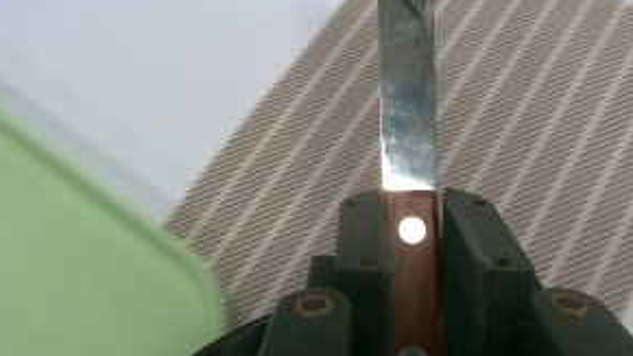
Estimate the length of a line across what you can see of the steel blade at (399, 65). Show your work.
True span ≈ 1.1 cm
Opposite edges: (381, 66), (433, 64)
Span in the image = √((433 − 381)² + (66 − 64)²) = 52 px
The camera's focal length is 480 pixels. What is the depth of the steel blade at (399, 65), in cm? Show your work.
Distance = focal length × true span / span in the image = 480 × 1.1 / 52 = 10.2 cm
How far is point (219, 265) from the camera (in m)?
0.167
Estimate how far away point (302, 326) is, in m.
0.067
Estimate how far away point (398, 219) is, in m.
0.096
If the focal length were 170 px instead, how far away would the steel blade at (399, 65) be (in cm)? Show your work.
Distance = focal length × true span / span in the image = 170 × 1.1 / 52 = 3.6 cm
